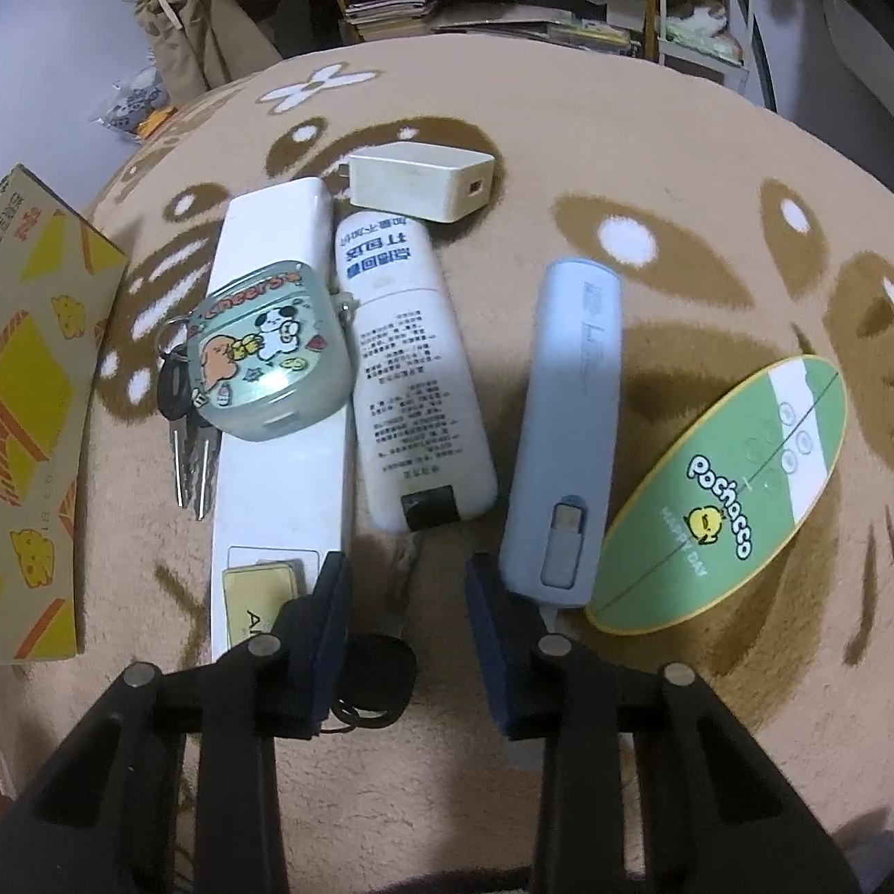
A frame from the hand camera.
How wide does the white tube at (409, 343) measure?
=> approx. 0.037 metres
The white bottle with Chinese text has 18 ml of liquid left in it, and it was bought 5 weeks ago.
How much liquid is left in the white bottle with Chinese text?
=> 18 ml
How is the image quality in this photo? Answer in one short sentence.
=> The picture is somewhat soft and grainy, with a wide-angle look.
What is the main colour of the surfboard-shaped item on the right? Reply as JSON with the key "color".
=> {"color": "green"}
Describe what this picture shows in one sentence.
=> A dark two-fingered gripper hangs over a soft patterned cloth where small everyday items lie, including a decorated case, keys, a bottle with Chinese text and a surfboard-shaped item.
